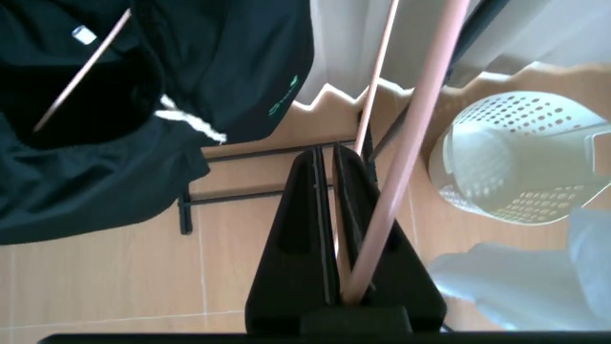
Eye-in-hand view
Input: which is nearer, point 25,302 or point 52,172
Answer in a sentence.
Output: Point 52,172 is the nearer one.
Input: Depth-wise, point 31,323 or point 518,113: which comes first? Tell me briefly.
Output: Looks like point 518,113.
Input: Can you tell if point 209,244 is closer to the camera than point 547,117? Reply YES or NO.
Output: NO
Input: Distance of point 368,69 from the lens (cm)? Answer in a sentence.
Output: The camera is 99.5 centimetres from point 368,69.
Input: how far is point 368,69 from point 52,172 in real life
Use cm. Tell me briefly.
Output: Estimated: 89.0 centimetres.
